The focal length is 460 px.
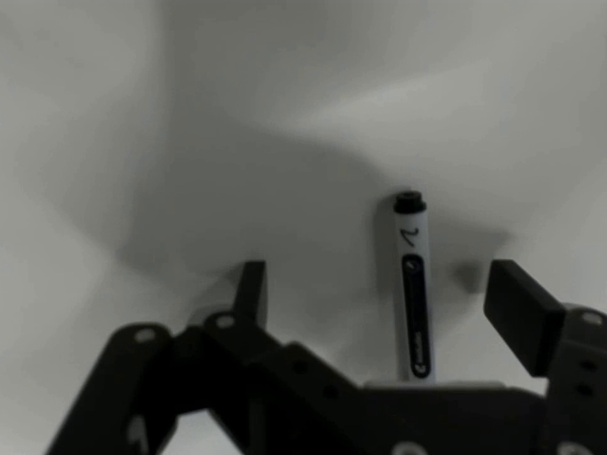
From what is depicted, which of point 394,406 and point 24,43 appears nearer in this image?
point 394,406

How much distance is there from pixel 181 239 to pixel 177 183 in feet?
0.063

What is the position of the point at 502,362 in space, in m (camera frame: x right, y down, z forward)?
(0.079, 0.054, 0.187)

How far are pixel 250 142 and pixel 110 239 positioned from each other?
5.6cm

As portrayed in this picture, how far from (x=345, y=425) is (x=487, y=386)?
40 mm

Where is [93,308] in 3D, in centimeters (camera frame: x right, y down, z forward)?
(-7.3, 2.8, 15.8)

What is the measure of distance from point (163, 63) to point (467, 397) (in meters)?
0.116

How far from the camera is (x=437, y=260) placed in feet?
0.546

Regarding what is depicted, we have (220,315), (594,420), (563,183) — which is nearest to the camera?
(594,420)

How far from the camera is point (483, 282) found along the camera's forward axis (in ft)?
0.564

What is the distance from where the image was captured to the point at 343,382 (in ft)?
0.293

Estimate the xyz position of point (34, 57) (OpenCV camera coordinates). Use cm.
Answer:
(-7.5, -4.8, 12.8)

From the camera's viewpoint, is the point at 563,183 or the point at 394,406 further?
the point at 563,183

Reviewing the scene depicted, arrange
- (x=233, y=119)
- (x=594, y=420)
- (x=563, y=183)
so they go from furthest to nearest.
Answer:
(x=563, y=183), (x=233, y=119), (x=594, y=420)

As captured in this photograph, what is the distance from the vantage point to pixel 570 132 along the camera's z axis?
0.155 m

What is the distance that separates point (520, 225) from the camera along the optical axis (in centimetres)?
16.5

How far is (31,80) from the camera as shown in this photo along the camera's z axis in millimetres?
130

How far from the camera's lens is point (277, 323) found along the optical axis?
6.63 inches

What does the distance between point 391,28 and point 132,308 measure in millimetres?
123

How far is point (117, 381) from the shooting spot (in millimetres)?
94

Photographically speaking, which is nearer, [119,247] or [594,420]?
[594,420]

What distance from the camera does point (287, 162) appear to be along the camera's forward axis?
147 mm

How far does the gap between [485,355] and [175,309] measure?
12.1 cm
